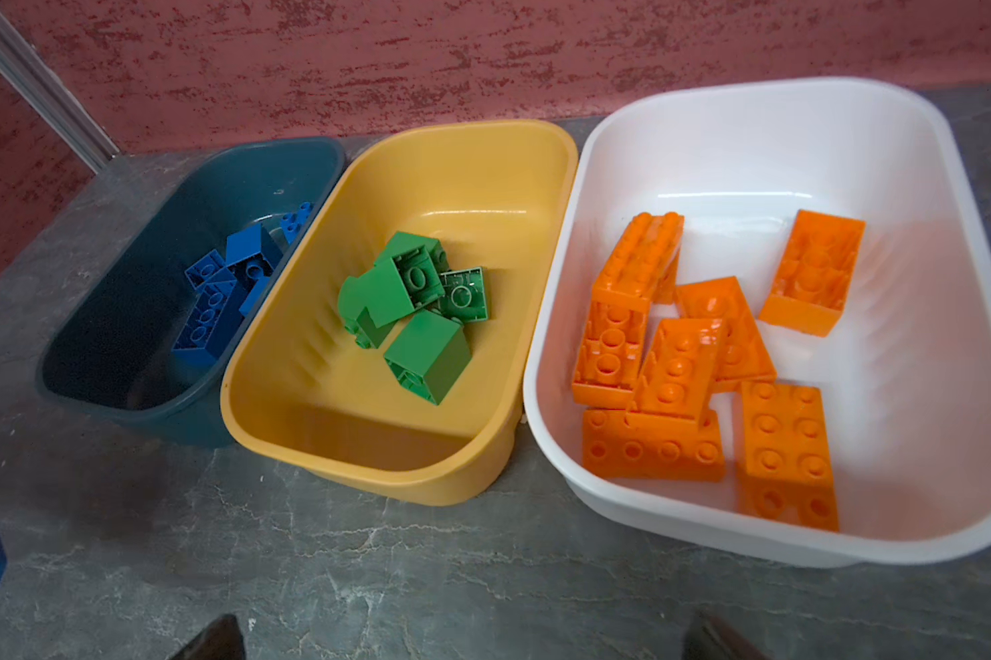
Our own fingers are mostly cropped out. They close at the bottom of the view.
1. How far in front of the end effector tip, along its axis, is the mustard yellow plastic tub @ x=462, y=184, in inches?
12.2 inches.
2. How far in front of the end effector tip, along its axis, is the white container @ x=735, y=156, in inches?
9.7 inches.
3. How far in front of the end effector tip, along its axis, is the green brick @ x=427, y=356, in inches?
6.9 inches.
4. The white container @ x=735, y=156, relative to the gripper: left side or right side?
Right.
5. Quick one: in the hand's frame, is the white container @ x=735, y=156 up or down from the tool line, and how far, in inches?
Up 3.2 inches.
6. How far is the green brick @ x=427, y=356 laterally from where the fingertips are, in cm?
Left 1.4 centimeters.
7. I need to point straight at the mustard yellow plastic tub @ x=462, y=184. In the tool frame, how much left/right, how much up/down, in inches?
Right 0.3 inches; up 2.4 inches.
